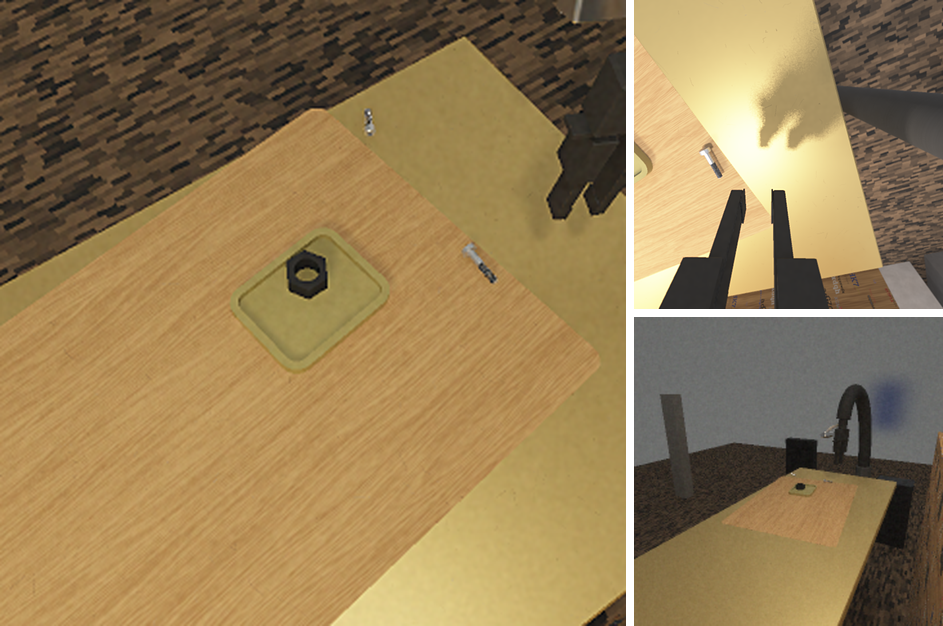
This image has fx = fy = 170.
Prompt: How far does the bolt near x=710, y=160 lie from the point of view of this shot?
1: 0.343 m 2: 0.214 m
Response: 2

Prompt: What's the distance from my viewpoint to point x=933, y=219?
1: 6.979 m 2: 1.510 m 3: 3.246 m
Response: 2

Prompt: what depth is point x=878, y=284 at
1: 0.046 m 2: 0.203 m 3: 0.096 m 4: 0.427 m
Response: 4

Prompt: the camera and point x=645, y=83 more than 0.3 m apart?
1: Yes 2: No
Response: 2

Prompt: Point x=852, y=202 closer than point x=782, y=96?
1: Yes 2: No
Response: 2

Prompt: is point x=804, y=185 more distant from the lens than point x=644, y=274
1: Yes 2: No
Response: 2

